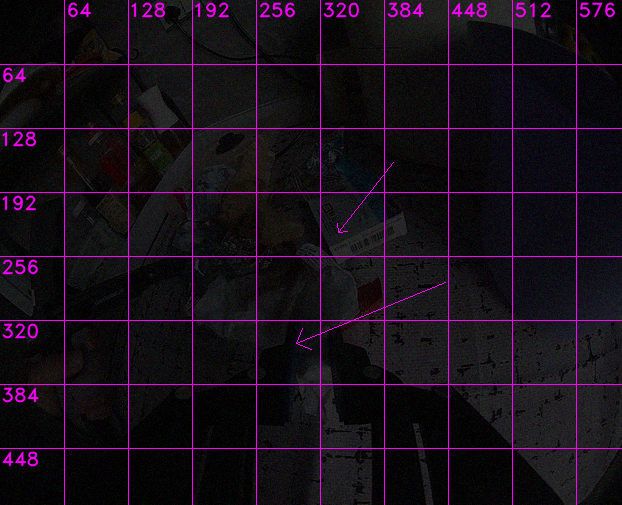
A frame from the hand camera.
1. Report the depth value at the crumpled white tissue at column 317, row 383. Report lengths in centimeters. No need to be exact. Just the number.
12
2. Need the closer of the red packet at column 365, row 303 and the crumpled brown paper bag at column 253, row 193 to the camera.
red packet
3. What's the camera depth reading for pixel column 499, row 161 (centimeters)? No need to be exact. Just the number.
9
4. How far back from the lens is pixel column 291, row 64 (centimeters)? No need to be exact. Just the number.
30
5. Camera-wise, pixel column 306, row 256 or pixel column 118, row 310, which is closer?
pixel column 306, row 256
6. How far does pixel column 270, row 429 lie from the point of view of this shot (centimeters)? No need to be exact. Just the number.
14
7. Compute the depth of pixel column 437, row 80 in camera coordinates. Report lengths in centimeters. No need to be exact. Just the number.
13
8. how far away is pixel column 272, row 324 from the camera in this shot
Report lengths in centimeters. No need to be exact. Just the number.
18
